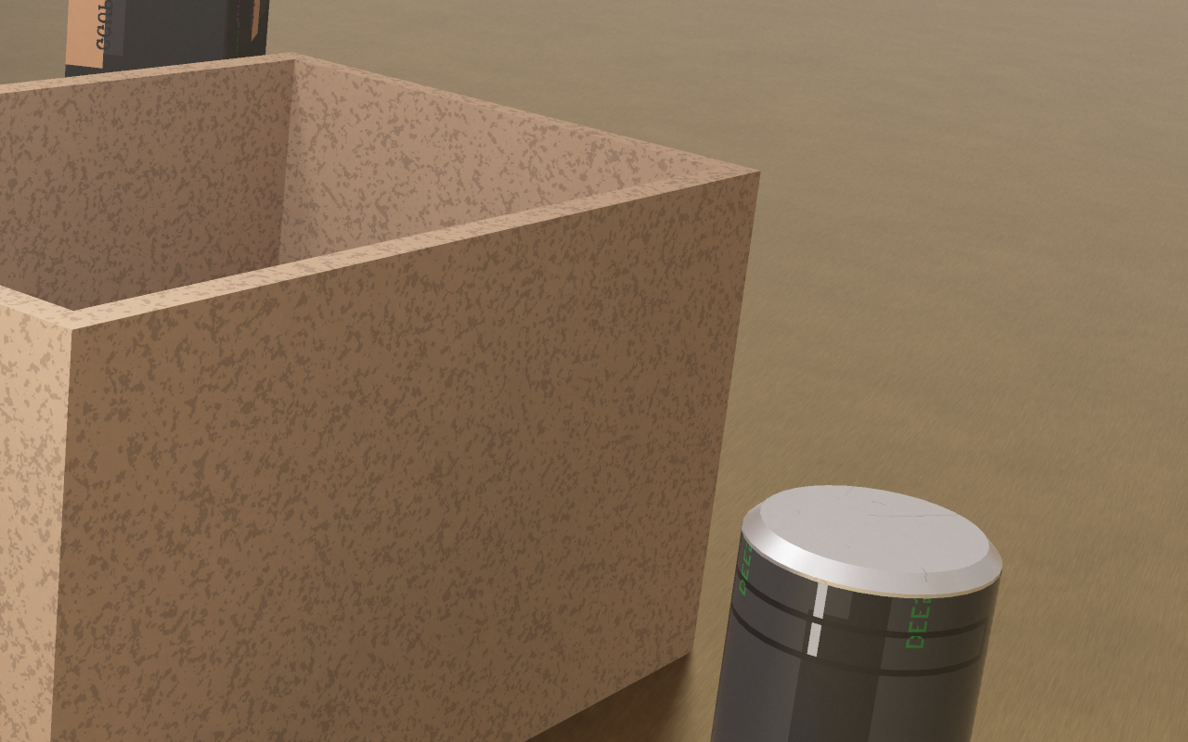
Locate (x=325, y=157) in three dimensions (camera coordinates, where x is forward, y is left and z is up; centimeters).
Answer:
(83.7, 9.7, 7.7)

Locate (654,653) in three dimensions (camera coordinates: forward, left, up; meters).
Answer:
(0.776, -0.020, -0.094)

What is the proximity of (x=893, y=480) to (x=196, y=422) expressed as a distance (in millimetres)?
498

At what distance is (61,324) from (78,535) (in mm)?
50

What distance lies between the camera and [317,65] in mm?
831

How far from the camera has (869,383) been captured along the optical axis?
1125mm

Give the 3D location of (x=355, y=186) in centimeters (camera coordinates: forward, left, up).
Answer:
(83.1, 8.6, 6.6)

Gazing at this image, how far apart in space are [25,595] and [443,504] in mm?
145

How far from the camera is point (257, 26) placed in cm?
102.8

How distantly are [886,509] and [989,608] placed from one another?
0.131 feet

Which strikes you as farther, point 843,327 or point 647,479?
point 843,327

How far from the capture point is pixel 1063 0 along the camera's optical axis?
2.644 m

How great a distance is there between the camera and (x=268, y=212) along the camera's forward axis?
0.847 m

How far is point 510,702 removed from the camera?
70.5 cm

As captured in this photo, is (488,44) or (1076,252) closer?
(1076,252)

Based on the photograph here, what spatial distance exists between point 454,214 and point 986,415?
37.9 cm

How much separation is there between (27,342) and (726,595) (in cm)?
38.8

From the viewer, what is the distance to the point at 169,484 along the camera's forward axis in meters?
0.546

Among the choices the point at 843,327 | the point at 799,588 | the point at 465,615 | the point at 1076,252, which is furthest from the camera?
the point at 1076,252

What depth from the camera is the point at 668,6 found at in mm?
2241

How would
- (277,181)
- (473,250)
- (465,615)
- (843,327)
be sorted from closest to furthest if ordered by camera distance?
(473,250), (465,615), (277,181), (843,327)

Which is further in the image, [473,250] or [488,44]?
[488,44]

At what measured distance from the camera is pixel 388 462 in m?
0.618
